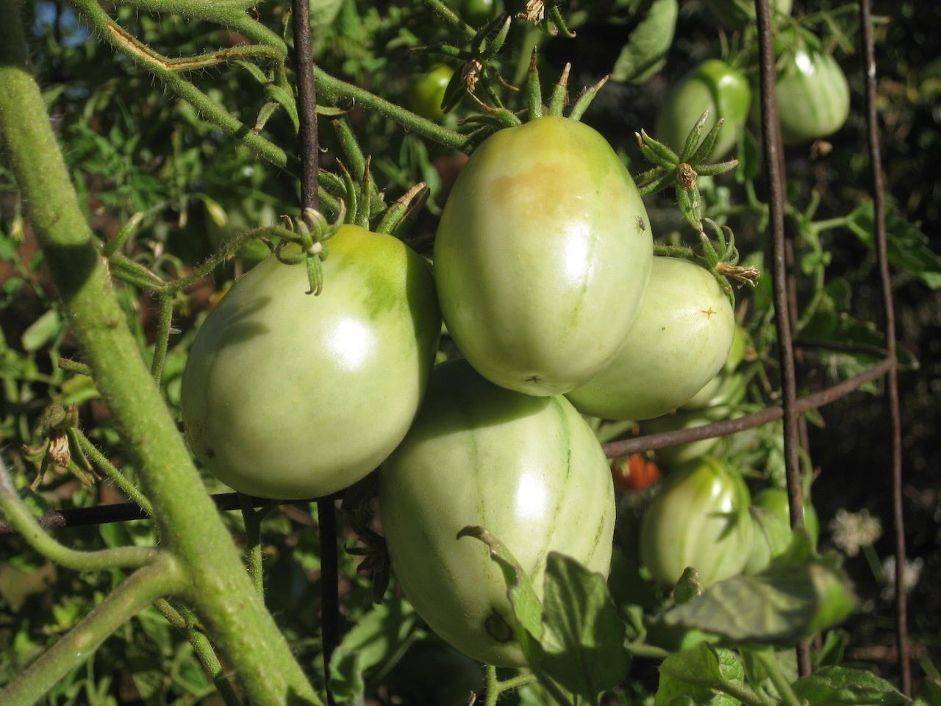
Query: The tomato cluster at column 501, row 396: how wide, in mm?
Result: 131 mm
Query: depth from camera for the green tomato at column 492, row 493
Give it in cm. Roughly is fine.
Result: 34 cm
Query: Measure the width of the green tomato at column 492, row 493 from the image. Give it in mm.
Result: 57 mm
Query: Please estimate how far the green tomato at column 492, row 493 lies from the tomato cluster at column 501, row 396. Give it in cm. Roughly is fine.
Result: 3 cm
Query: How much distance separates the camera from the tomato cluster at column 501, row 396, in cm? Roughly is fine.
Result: 36 cm
